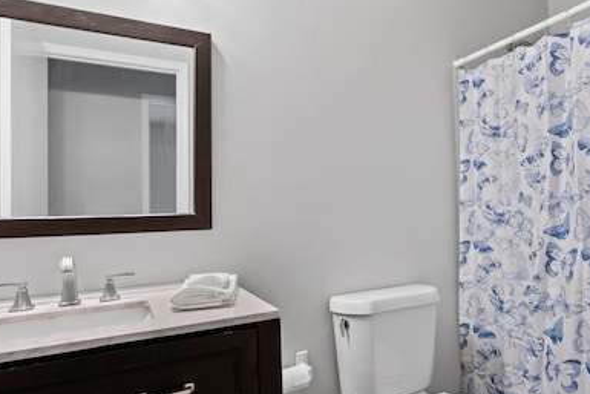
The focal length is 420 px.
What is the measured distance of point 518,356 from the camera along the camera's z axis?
65.6 inches

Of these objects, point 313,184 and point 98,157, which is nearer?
point 98,157

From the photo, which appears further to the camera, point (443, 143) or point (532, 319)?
point (443, 143)

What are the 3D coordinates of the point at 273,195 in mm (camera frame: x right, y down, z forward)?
(-71, -1, 1634)

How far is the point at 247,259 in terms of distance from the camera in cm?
158

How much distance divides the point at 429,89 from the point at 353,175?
0.60m

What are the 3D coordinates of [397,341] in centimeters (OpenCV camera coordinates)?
(41, 57, 159)

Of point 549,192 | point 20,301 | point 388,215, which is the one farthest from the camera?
point 388,215

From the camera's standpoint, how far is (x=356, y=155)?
5.85 feet

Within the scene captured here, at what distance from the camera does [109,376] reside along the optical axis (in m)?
0.94

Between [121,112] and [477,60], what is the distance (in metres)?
1.63

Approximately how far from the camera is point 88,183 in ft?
4.65

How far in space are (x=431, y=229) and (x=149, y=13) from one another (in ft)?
4.65

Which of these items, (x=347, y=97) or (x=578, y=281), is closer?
(x=578, y=281)

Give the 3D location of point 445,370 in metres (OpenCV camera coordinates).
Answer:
(0.73, 0.84, 1.92)

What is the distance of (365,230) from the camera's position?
178 cm

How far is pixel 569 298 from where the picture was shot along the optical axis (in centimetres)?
143

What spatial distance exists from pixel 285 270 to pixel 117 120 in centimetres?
77

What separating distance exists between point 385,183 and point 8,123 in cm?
133

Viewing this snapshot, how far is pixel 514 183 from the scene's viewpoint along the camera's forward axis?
171cm

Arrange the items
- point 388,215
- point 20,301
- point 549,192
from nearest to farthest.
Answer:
point 20,301 < point 549,192 < point 388,215

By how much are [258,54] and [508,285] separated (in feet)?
4.56

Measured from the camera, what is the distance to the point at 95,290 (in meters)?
1.39
